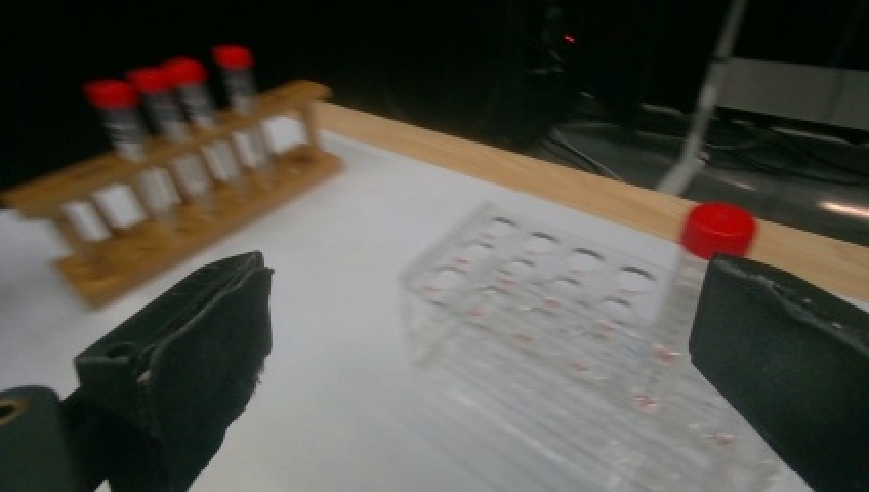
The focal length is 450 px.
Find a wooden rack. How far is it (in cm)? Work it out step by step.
Position in the image: (109, 263)
Endpoints: (163, 140), (204, 245)
Size in pixels = sqrt((204 - 163)^2 + (245 - 140)^2) = 113 px
Physical size ≈ 8.4 cm
Depth = focal length * physical size / size in pixels = 450 * 8.4 / 113 = 33.5 cm
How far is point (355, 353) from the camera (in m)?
0.268
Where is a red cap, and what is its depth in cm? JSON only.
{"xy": [720, 224], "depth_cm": 14.0}
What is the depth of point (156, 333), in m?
0.061
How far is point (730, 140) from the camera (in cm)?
170.1
